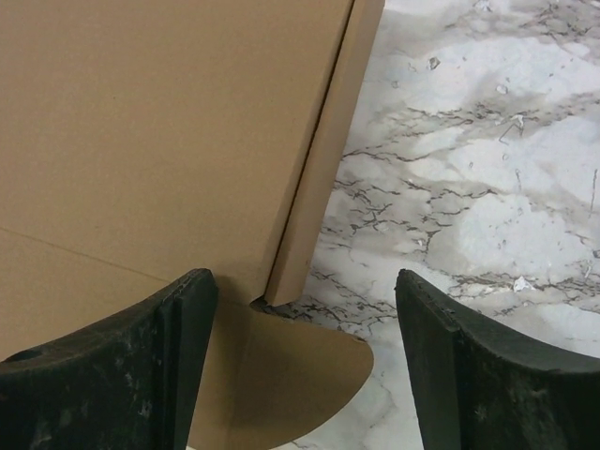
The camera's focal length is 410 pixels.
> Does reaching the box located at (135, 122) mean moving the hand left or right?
left
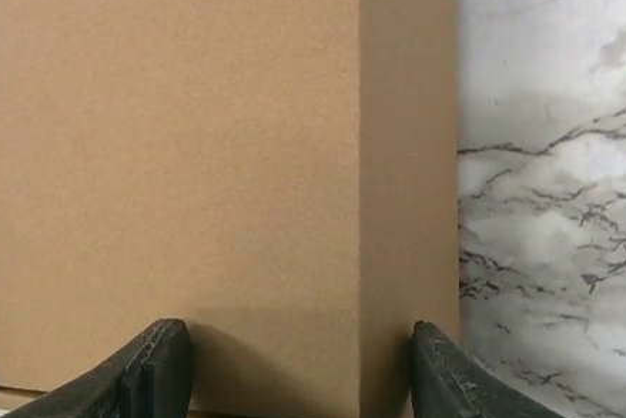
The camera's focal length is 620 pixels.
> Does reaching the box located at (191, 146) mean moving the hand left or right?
left
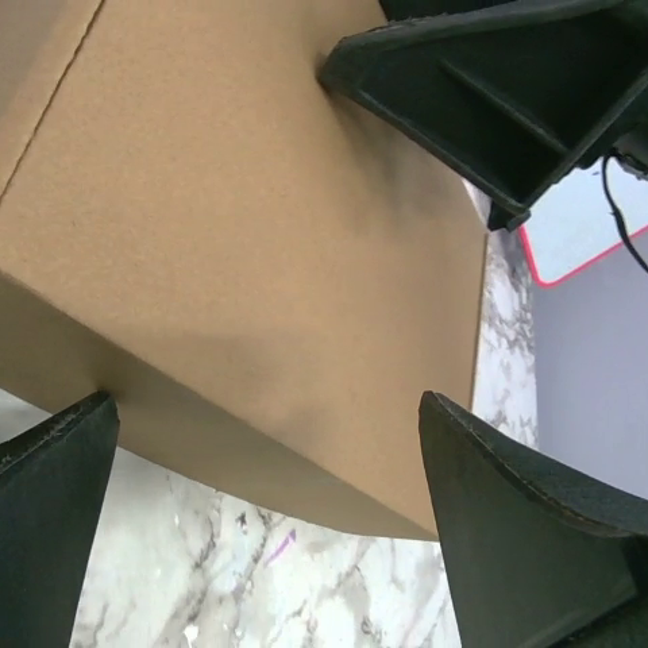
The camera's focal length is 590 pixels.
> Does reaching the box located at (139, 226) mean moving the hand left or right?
left
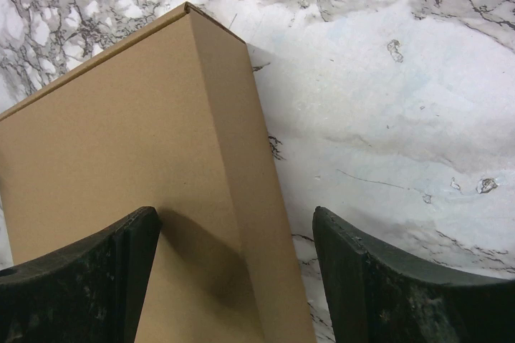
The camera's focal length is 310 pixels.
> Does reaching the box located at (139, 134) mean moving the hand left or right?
left
